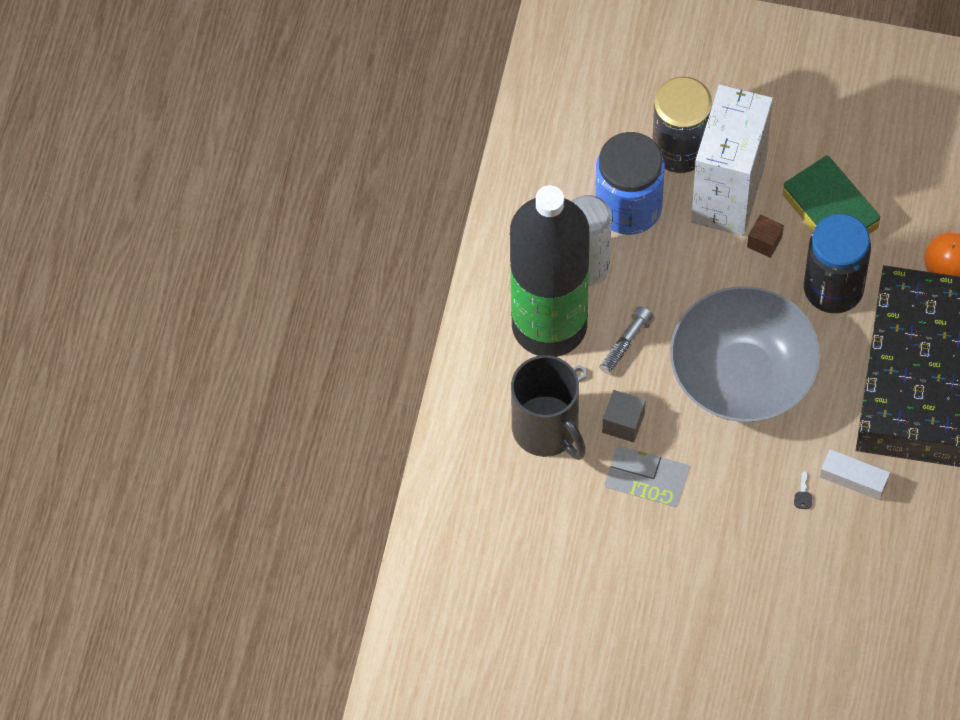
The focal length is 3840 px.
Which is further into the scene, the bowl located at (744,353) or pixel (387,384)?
Pixel (387,384) is further.

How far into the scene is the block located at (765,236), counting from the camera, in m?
4.44 meters, roughly.

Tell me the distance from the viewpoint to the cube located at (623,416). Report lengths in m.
Close to 4.34 meters.

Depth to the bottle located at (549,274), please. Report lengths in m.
Maybe 4.22 meters.

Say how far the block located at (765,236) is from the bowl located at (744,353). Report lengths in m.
0.14 meters

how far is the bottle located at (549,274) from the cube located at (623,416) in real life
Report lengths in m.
It's about 0.21 meters.

